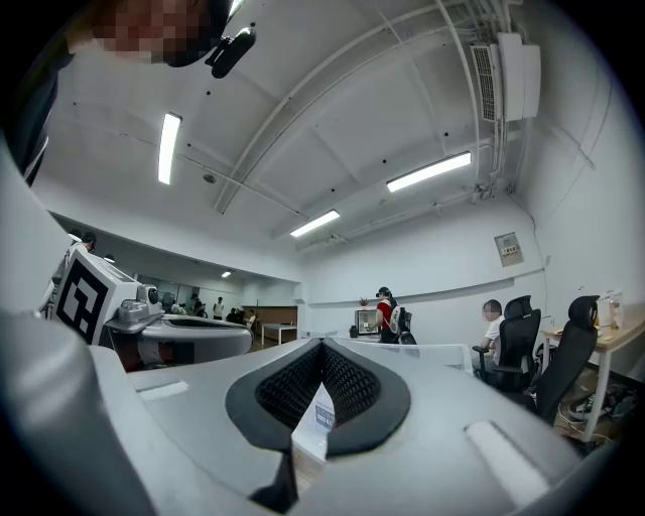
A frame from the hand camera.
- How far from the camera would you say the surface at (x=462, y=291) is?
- 211 cm
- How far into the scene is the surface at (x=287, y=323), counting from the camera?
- 509 cm
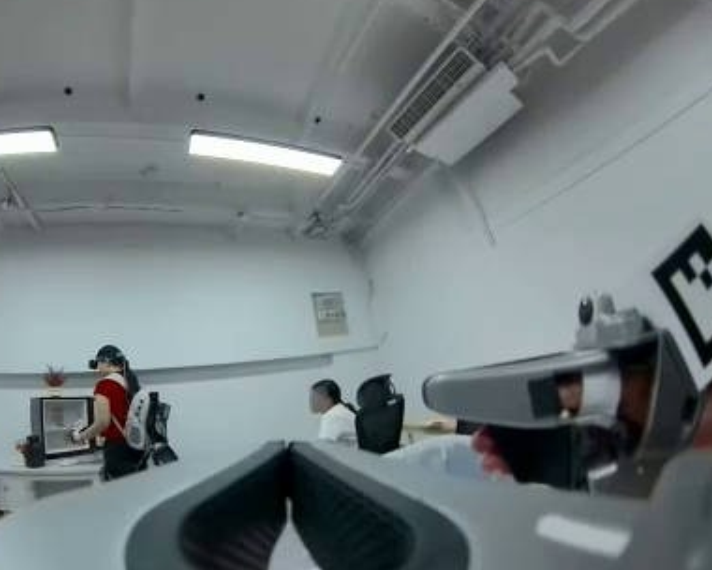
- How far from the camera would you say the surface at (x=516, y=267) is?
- 240 cm
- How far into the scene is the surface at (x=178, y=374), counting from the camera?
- 229 cm
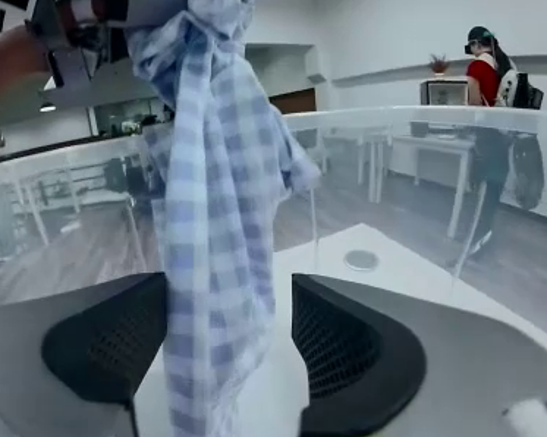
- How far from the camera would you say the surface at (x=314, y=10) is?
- 275 cm
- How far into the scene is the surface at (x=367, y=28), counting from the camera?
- 228 cm
